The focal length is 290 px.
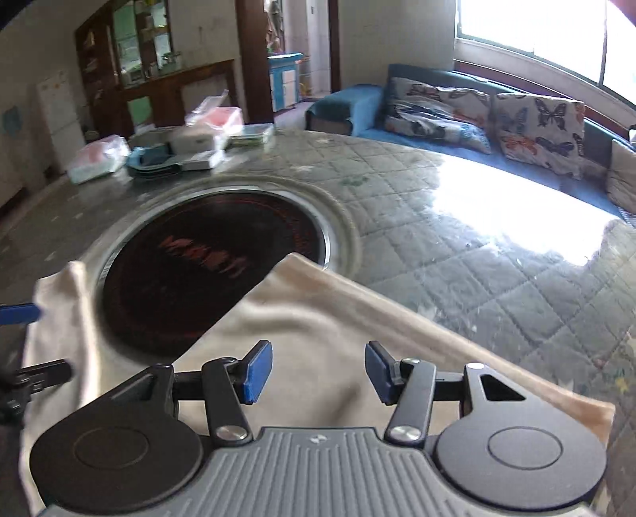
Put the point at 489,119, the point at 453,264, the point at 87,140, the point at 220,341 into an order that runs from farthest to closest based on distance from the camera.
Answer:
the point at 87,140, the point at 489,119, the point at 453,264, the point at 220,341

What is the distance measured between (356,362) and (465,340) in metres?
0.074

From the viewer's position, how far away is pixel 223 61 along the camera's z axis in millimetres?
1919

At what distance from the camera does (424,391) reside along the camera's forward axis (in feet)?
0.236

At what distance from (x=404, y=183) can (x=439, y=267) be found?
0.150 meters

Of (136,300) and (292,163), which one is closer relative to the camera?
(136,300)

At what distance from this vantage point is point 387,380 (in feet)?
0.302

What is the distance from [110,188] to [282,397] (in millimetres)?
464

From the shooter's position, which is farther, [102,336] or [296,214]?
[296,214]

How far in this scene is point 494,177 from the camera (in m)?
0.360

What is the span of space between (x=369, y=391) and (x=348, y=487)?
12.1 cm

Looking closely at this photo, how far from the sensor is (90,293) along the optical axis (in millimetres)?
229

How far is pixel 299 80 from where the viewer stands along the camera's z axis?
324.0 cm

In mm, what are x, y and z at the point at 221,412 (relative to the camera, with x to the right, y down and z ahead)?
(-23, 33, 62)

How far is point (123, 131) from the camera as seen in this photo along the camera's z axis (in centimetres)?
294.2

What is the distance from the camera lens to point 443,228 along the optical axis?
0.273 m

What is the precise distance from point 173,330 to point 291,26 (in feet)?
15.208

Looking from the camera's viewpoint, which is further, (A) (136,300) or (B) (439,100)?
(B) (439,100)

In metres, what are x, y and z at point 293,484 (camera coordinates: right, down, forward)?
(-0.004, 0.036, 0.042)

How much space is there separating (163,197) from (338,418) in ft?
1.139

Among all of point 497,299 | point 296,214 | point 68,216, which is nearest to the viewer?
point 497,299

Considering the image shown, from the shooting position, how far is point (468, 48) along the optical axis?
159.4 centimetres

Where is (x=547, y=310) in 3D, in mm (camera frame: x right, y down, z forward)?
(193, 30, 192)
